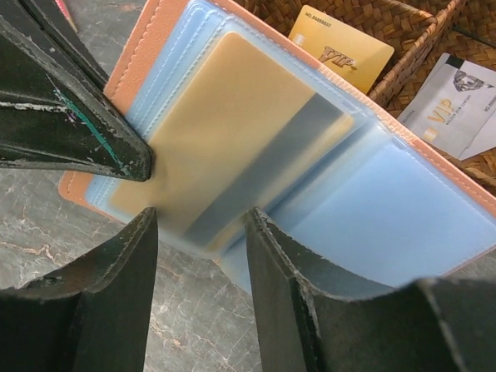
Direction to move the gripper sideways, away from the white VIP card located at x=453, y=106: left.
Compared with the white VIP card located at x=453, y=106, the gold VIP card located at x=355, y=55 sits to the left in the photo.
